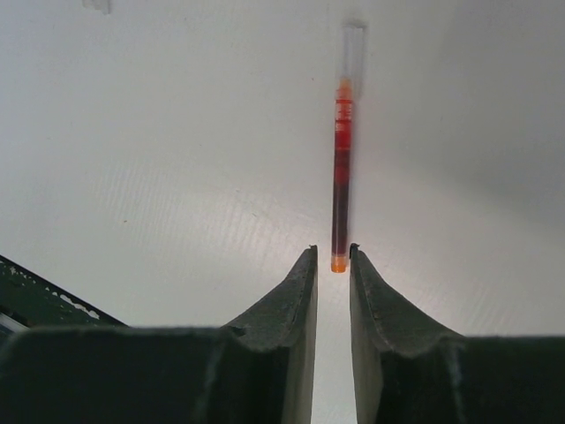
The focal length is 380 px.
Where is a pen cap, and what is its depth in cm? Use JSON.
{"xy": [352, 61], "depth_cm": 21.9}
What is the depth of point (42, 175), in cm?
29.0
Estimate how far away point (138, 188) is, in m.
0.272
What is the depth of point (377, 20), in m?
0.212
